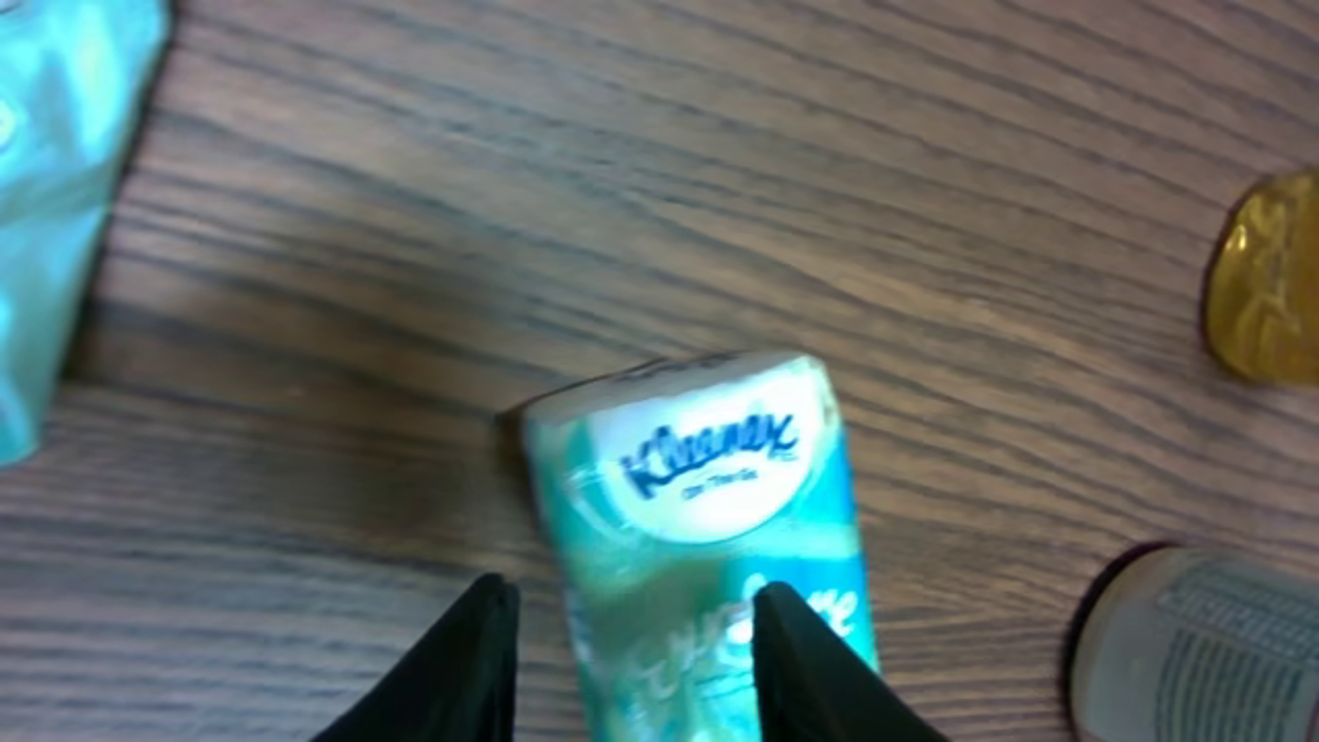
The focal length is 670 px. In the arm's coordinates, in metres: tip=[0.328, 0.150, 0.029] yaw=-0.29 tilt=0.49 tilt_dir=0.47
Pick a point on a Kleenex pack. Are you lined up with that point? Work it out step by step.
Kleenex pack: pixel (689, 452)
Going straight down, the gripper lands at: (639, 597)
Gap right in the picture ≈ 0.008 m
Gap up in the picture ≈ 0.022 m
Picture right, in the arm's axes = (cos(yaw), sin(yaw)) = (cos(-0.29), sin(-0.29)) = (0.958, -0.286)
Picture up, in the arm's axes = (-sin(yaw), cos(yaw)) = (0.286, 0.958)
Move = gap right × picture right + gap up × picture up = 0.008 × (0.958, -0.286) + 0.022 × (0.286, 0.958) = (0.014, 0.019) m
Goal = tip + move = (0.328, 0.150) + (0.014, 0.019) = (0.342, 0.169) m
Length of the move = √(0.014² + 0.019²) = 0.024 m
Lined up (within 0.02 m)? 0.024 ≥ 0.02, so no
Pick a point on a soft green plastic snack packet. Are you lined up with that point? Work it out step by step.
Soft green plastic snack packet: pixel (79, 44)
Going straight down, the gripper lands at: (639, 597)
Gap right in the picture ≈ -0.070 m
Gap up in the picture ≈ 0.076 m
Picture right, in the arm's axes = (cos(yaw), sin(yaw)) = (cos(-0.29), sin(-0.29)) = (0.958, -0.286)
Picture up, in the arm's axes = (-sin(yaw), cos(yaw)) = (0.286, 0.958)
Move = gap right × picture right + gap up × picture up = -0.070 × (0.958, -0.286) + 0.076 × (0.286, 0.958) = (-0.045, 0.093) m
Goal = tip + move = (0.328, 0.150) + (-0.045, 0.093) = (0.283, 0.243) m
Length of the move = √((-0.045)² + 0.093²) = 0.103 m
Lined up (within 0.02 m)? 0.103 ≥ 0.02, so no
